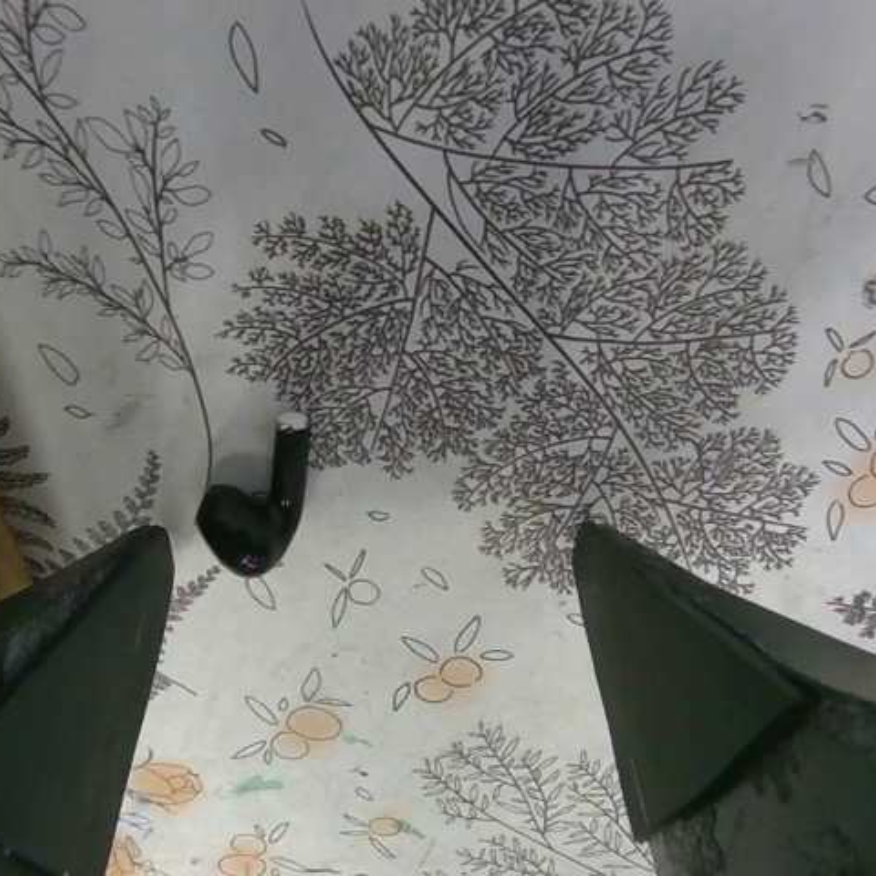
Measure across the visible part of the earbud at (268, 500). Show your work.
True size ≈ 2.5 cm
Edges: (215, 553), (308, 461)
Size in pixels = √((308 − 215)² + (553 − 461)²) = 131 px
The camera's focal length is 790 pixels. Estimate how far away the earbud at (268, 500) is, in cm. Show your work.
Depth = focal length × true size ÷ size in pixels = 790 × 2.5 ÷ 131 = 15.1 cm
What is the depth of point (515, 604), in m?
0.164
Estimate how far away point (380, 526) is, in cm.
15.4
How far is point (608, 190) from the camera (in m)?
0.121
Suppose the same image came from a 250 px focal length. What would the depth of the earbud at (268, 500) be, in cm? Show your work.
Depth = focal length × true size ÷ size in pixels = 250 × 2.5 ÷ 131 = 4.8 cm
